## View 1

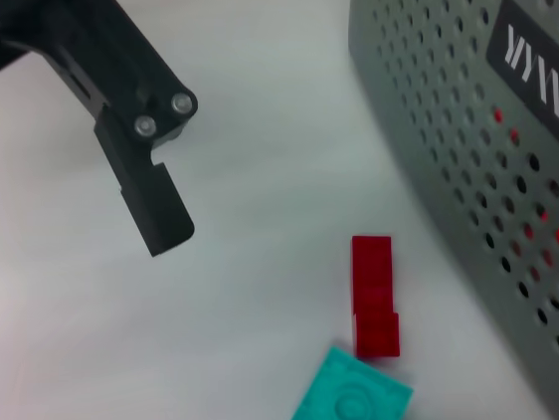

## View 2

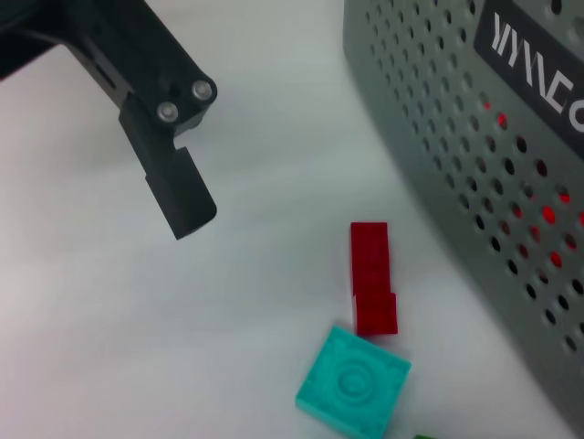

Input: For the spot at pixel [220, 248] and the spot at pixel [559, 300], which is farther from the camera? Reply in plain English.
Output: It's the spot at pixel [220, 248].
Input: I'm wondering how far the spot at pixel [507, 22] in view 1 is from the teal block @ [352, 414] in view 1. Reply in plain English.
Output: About 13.0 cm, straight-line.
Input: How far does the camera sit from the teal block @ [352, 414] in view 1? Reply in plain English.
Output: Roughly 20.1 cm.
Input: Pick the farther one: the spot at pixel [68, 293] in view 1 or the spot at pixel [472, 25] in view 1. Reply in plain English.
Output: The spot at pixel [68, 293] in view 1 is further.
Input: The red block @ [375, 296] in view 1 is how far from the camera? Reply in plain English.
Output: It's about 22.5 cm away.
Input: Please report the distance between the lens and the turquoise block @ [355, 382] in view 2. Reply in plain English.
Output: It's about 19.8 cm away.
